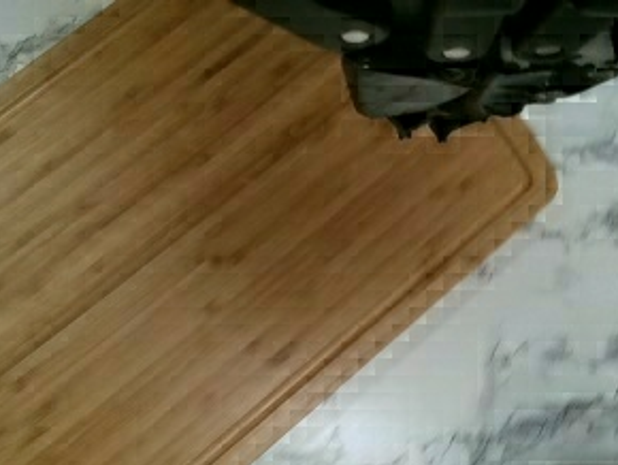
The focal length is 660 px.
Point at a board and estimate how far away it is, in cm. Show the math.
Pixel: (158, 242)
Opposite edges: (46, 53), (312, 408)
Span in pixels = √((312 − 46)² + (408 − 53)²) = 444 px
Real span ≈ 29.6 cm
Depth = focal length × real span / span in pixels = 660 × 29.6 / 444 = 44.0 cm
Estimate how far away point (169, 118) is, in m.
0.44
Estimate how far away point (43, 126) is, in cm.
43.6
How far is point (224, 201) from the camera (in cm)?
42.4
